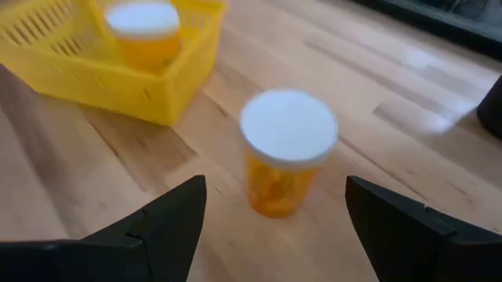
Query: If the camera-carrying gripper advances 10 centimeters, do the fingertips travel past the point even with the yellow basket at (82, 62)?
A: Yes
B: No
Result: A
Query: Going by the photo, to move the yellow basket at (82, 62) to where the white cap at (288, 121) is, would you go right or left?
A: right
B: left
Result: A
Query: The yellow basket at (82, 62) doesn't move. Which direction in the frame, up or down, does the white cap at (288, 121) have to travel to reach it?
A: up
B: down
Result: A
